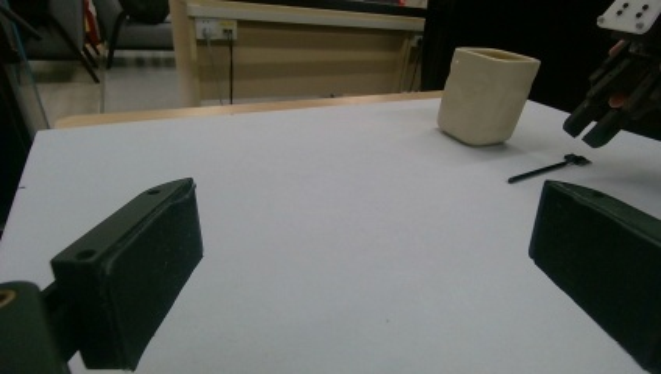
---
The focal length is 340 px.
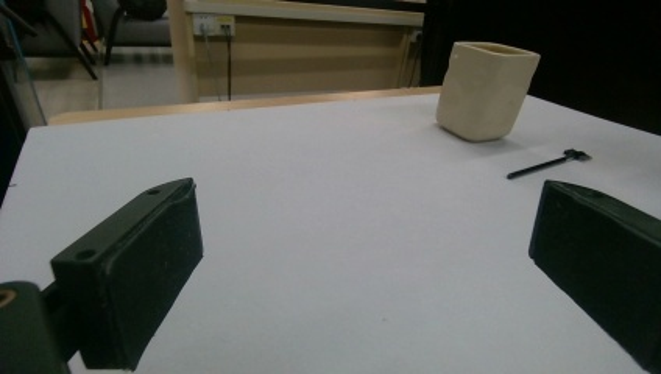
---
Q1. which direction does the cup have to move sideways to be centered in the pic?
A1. left

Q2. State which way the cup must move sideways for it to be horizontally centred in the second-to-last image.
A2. left

